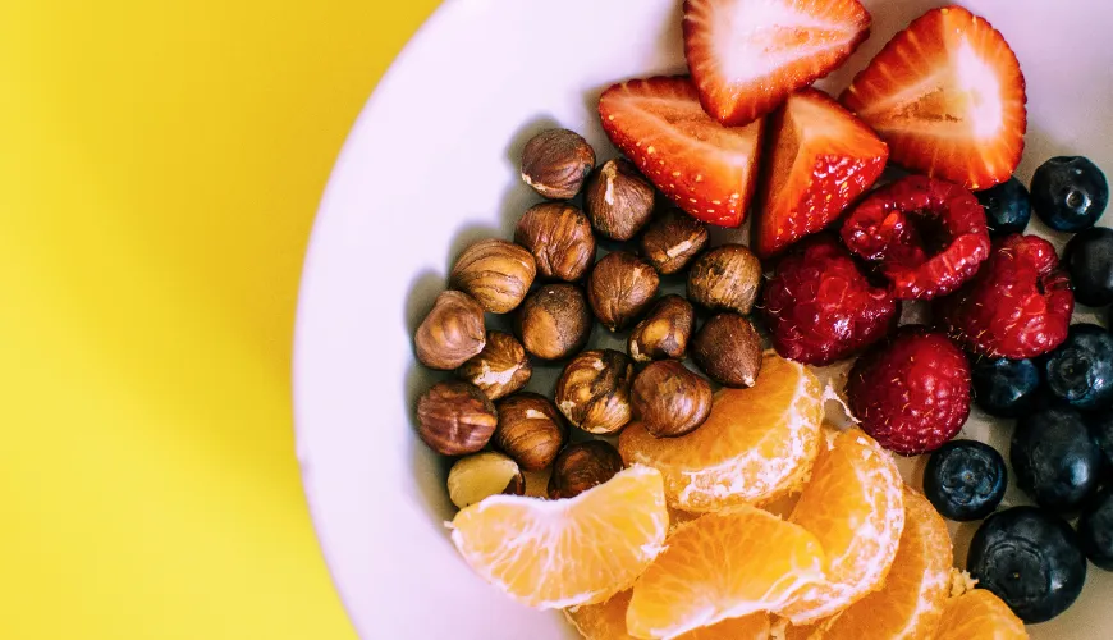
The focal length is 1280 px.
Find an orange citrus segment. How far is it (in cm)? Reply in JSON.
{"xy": [567, 540], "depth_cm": 20.5}
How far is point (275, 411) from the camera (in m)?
0.245
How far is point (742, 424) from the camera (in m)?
0.217
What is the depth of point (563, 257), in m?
0.221
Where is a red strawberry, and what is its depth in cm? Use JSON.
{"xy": [813, 169], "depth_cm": 21.3}
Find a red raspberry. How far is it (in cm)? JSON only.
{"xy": [920, 236], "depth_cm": 22.1}
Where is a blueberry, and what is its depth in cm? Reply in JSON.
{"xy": [1027, 562], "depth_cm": 21.5}
